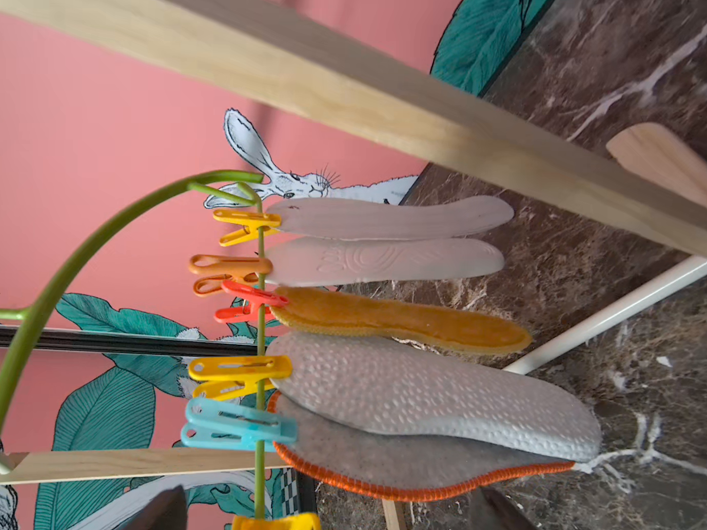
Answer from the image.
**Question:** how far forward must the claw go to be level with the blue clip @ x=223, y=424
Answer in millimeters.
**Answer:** About 60 millimeters, forward only.

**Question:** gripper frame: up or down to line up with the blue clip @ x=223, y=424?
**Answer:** To aim directly at the blue clip @ x=223, y=424, the end effector must shift, in its own frame, down.

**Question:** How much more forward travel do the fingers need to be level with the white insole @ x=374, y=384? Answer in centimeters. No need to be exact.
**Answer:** 11 centimeters from the fingertips.

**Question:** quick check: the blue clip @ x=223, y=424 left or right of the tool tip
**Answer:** Left, that's it.

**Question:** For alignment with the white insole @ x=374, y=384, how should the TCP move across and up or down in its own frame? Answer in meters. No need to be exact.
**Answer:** It's 0.03 meters to the right and 0.04 meters down.

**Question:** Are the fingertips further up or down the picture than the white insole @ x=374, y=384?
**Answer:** In the picture, the fingertips appear further down.

